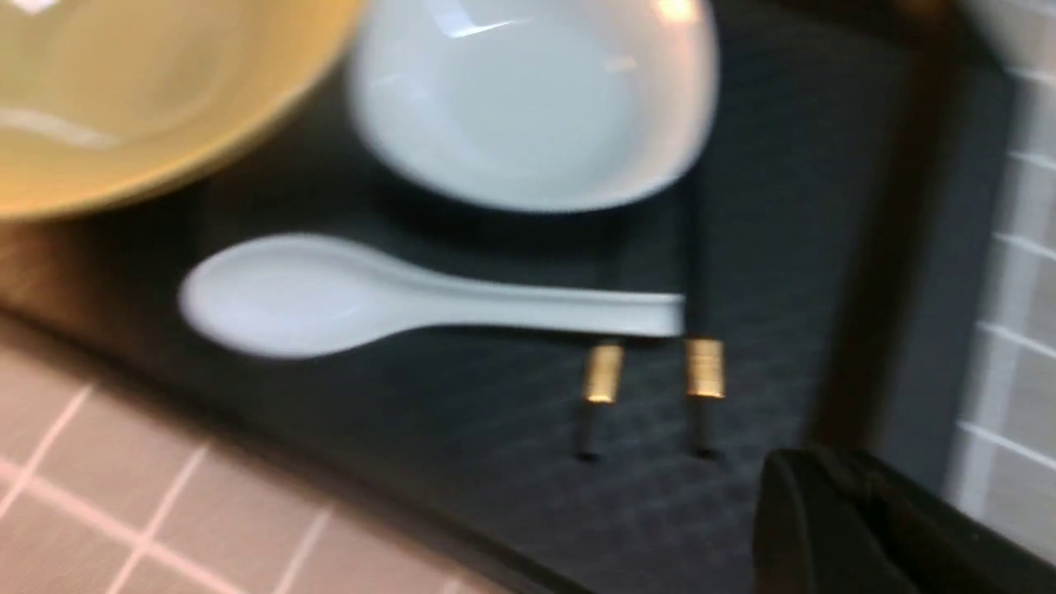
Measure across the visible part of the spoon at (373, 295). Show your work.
True size ≈ 18.3 cm
Edge pixels: (177, 295), (683, 295)
Size in the image = 683 − 177 = 506 px
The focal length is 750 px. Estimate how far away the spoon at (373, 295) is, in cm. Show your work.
Depth = focal length × true size / size in the image = 750 × 18.3 / 506 = 27.1 cm
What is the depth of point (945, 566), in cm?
8.4
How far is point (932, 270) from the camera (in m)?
0.251
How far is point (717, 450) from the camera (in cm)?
25.0
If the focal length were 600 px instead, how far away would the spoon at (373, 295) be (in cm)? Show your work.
Depth = focal length × true size / size in the image = 600 × 18.3 / 506 = 21.7 cm
